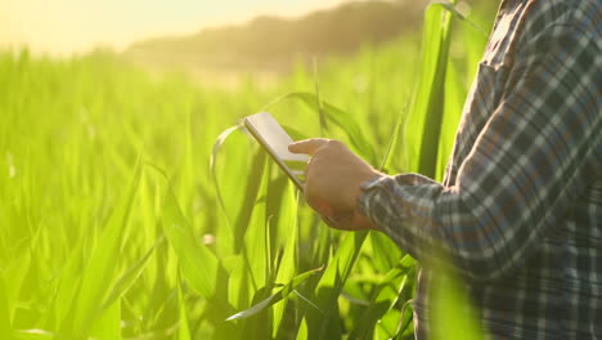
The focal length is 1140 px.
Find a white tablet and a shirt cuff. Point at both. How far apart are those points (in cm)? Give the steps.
White tablet: pixel (277, 146), depth ≈ 217.4 cm
Shirt cuff: pixel (371, 192), depth ≈ 197.7 cm
Gap across the image ≈ 18.8 cm
Depth gap = 217.4 − 197.7 = 19.7 cm
Total distance = √(gap across the image² + depth gap²) = √(18.8² + 19.7²) = 27.2 cm
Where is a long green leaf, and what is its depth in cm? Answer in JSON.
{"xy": [189, 249], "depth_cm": 227.6}
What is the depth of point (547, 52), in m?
1.854
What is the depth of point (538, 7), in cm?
190.4
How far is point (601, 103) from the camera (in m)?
1.860
